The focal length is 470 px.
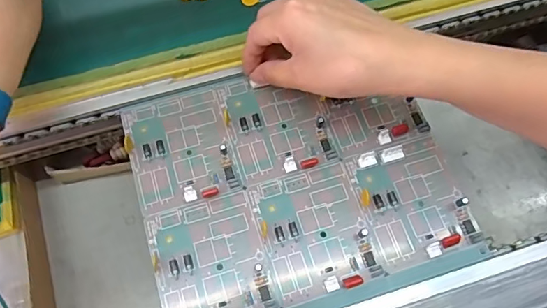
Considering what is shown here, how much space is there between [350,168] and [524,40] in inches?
10.33

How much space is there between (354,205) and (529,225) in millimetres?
209

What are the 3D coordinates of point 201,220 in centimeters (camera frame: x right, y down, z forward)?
(-5.0, 4.5, 32.2)

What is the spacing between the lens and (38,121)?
1.101 ft

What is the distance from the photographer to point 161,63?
346mm

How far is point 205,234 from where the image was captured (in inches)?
12.54

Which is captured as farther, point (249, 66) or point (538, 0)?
point (538, 0)

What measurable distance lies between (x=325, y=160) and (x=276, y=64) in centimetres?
7.9

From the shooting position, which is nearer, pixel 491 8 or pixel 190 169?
pixel 190 169

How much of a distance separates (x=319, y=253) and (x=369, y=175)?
0.218ft

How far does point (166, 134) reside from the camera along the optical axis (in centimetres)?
34.0

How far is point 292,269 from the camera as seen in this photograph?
1.033 ft

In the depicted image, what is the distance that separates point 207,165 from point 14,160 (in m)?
0.160

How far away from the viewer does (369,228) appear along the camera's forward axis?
0.327 m

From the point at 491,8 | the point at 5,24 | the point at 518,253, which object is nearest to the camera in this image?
the point at 5,24

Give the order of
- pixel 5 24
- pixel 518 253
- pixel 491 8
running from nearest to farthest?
1. pixel 5 24
2. pixel 518 253
3. pixel 491 8

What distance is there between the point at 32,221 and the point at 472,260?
1.117ft

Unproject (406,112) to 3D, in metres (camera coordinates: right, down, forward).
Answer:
(0.100, -0.032, 0.354)

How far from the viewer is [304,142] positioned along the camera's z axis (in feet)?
1.131

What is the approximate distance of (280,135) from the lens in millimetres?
346

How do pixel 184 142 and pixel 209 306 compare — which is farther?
pixel 184 142

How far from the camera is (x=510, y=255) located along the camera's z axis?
0.325 meters

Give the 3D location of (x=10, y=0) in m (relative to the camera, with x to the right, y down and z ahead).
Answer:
(-0.165, -0.097, 0.281)
